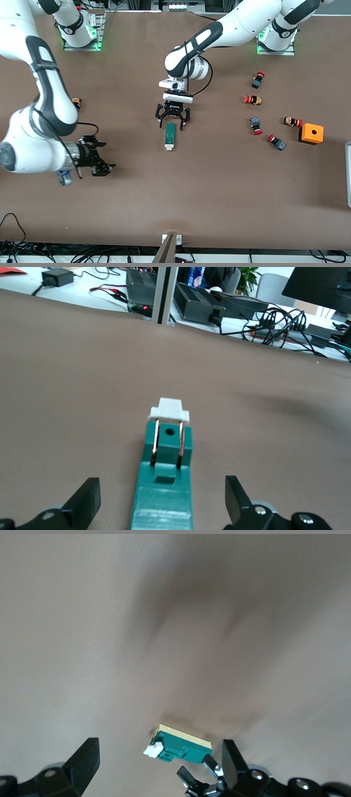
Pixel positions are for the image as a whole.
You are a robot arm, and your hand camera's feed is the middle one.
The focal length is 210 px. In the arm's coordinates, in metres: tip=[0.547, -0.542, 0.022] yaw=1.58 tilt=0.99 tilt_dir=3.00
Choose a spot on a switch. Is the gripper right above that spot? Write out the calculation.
Switch: at (164, 491)
Going straight down, the gripper lands at: (164, 481)
Gap right in the picture ≈ 0.000 m
Gap up in the picture ≈ -0.010 m
Picture right, in the arm's axes = (cos(yaw), sin(yaw)) = (cos(1.58), sin(1.58)) = (-0.009, 1.000)
Picture up, in the arm's axes = (-sin(yaw), cos(yaw)) = (-1.000, -0.009)
Move = gap right × picture right + gap up × picture up = 0.000 × (-0.009, 1.000) + (-0.010) × (-1.000, -0.009) = (0.010, 0.000) m
Goal = tip + move = (0.547, -0.542) + (0.010, 0.000) = (0.557, -0.542) m
Length of the move = √(0.010² + 0.000²) = 0.010 m
Lined up (within 0.02 m)? 0.010 < 0.02, so yes
